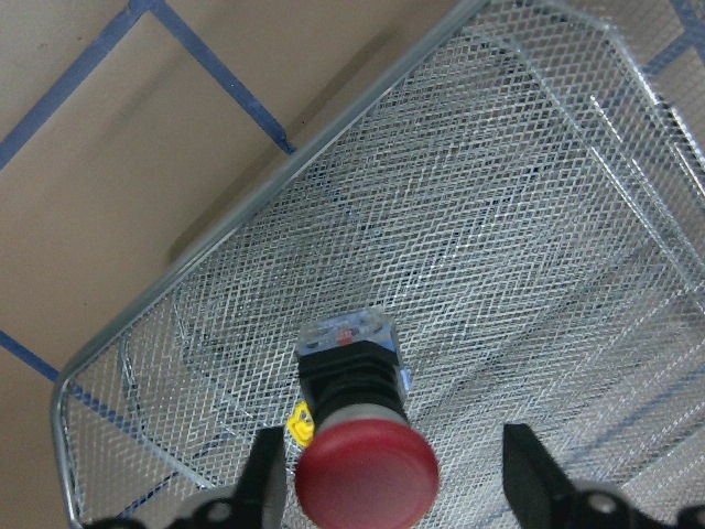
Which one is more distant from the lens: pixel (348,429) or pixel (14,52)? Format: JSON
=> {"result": "pixel (14,52)"}
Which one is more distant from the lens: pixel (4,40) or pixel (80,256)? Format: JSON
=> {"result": "pixel (80,256)"}
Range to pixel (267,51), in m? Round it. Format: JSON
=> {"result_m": 0.30}
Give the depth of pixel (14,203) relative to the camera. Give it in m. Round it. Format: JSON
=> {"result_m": 0.32}
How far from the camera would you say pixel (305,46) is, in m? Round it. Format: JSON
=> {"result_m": 0.30}
